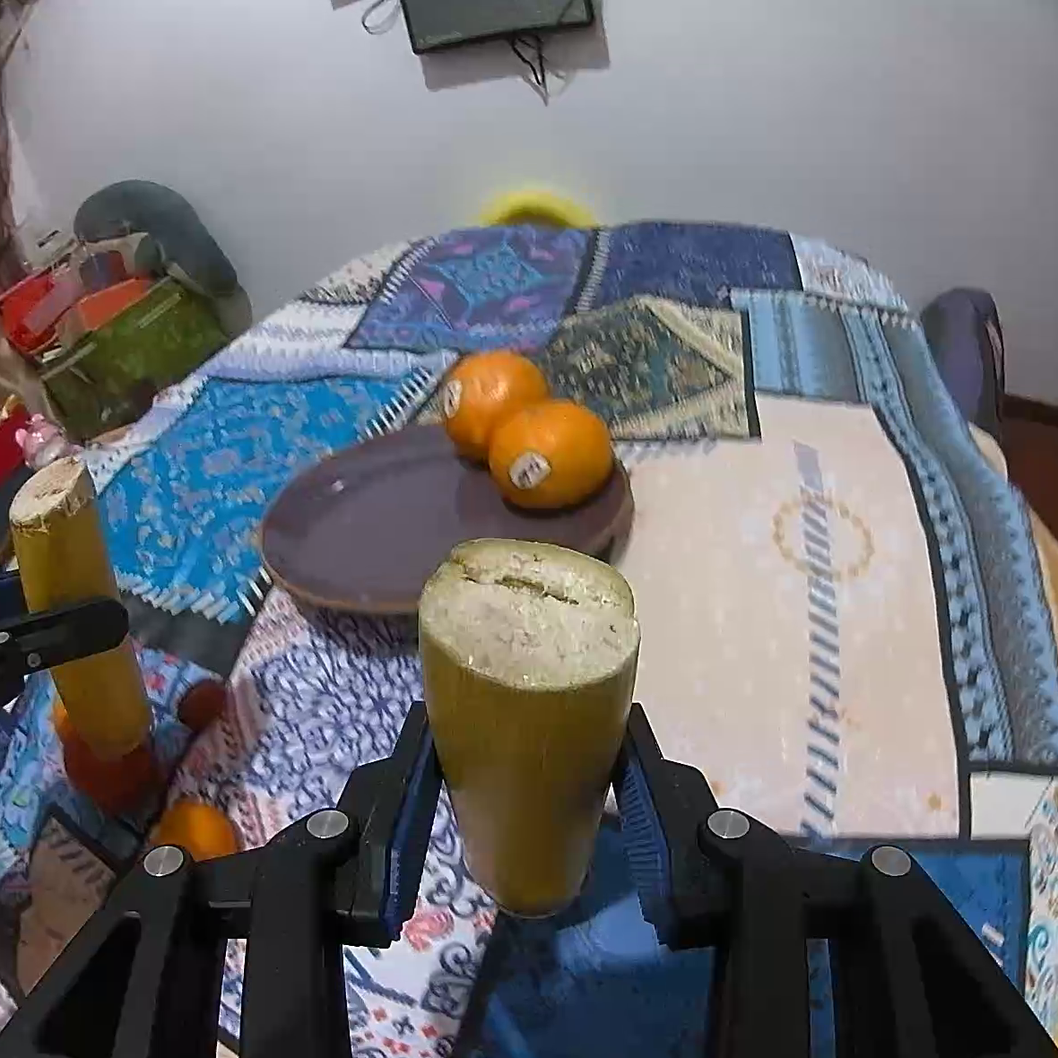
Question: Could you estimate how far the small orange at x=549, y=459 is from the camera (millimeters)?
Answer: Approx. 254 mm.

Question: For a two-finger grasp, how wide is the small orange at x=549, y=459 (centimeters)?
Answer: Approx. 6.1 cm.

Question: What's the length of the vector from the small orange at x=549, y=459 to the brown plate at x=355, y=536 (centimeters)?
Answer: Approx. 11.0 cm.

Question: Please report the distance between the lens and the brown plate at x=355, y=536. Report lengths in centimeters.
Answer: Approx. 28.4 cm.

